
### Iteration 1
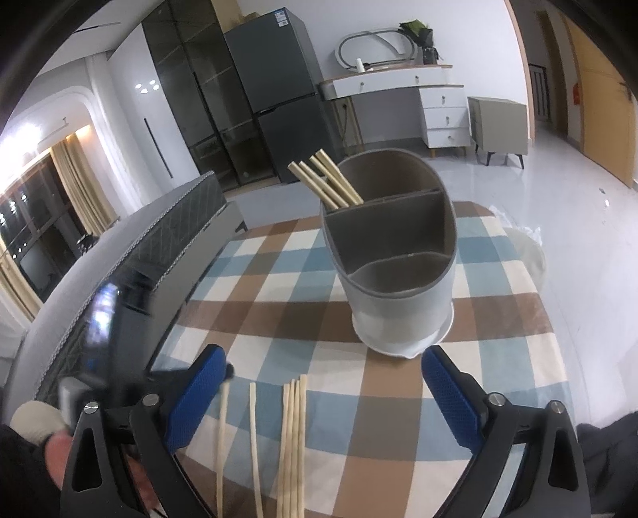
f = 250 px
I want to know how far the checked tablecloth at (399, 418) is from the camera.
Its depth is about 19.5 centimetres.

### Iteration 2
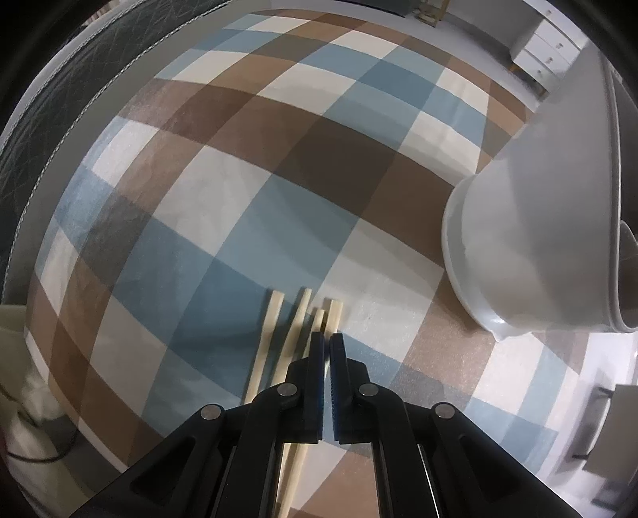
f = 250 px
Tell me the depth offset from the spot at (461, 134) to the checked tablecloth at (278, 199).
Roughly -2.3 centimetres.
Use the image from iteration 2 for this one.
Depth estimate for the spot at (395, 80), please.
Depth: 17.1 centimetres.
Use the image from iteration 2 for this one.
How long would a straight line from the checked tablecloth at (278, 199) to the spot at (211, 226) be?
~4.5 centimetres

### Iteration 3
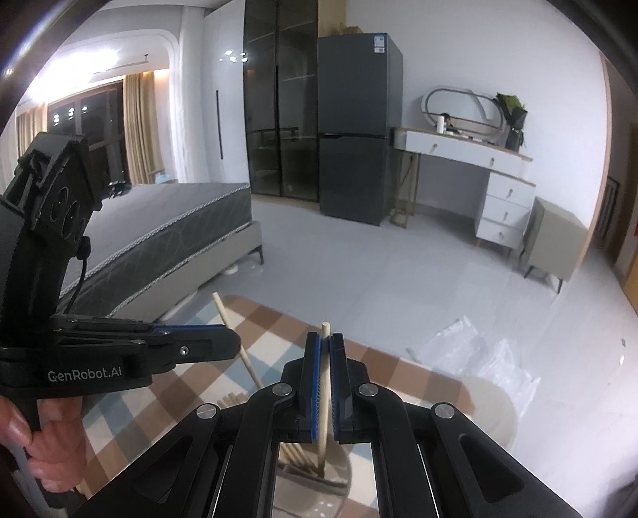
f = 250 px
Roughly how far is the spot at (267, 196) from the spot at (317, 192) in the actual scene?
The distance is about 54.0 centimetres.
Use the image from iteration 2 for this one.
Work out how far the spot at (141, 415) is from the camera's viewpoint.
Looks like 11.3 centimetres.
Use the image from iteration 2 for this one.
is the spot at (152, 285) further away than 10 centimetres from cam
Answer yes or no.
yes
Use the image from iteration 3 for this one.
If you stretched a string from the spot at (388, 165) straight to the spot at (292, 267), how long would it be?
I get 94.6 centimetres.
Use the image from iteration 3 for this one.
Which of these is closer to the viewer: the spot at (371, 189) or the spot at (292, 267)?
The spot at (292, 267) is closest.
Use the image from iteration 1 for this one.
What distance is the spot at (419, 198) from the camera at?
Roughly 18.9 centimetres from the viewpoint.
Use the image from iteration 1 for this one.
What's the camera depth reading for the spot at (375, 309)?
Somewhere near 19.2 centimetres.
